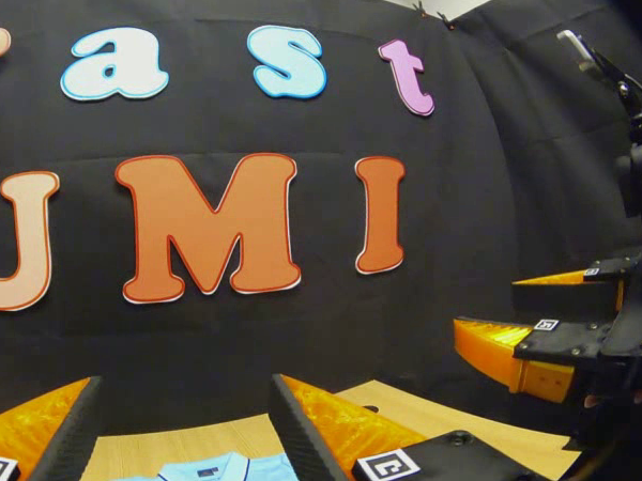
Which one is more distant from the lens: the surface at (58, 235) or the surface at (392, 225)?
a: the surface at (392, 225)
b: the surface at (58, 235)
Answer:
a
The surface at (103, 446) vs the surface at (287, 80): is the first one farther from the camera?
a: Yes
b: No
Answer:
b
Between the surface at (108, 355) and the surface at (383, 206), what's closest to the camera?
a: the surface at (383, 206)
b: the surface at (108, 355)
Answer:
b
How far away does the surface at (423, 356) sit from the point where this was shot?
a: 60.5 inches
b: 38.6 inches
c: 24.6 inches
Answer:
b
